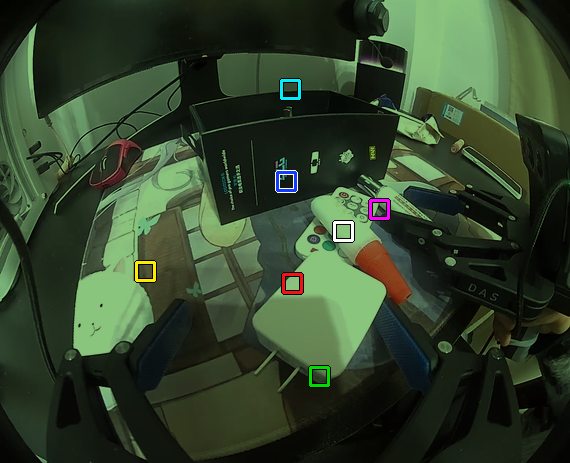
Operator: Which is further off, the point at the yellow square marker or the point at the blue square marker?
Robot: the point at the blue square marker
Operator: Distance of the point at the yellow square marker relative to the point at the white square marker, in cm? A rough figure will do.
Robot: 13 cm
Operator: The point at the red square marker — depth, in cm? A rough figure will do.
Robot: 10 cm
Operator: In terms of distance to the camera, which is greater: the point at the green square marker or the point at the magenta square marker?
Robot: the point at the magenta square marker
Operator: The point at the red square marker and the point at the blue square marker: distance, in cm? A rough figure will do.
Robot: 9 cm
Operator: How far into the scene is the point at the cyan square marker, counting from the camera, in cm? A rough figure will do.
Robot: 51 cm
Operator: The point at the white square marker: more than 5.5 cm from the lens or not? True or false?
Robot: true
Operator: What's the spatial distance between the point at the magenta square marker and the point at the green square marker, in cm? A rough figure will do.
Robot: 15 cm
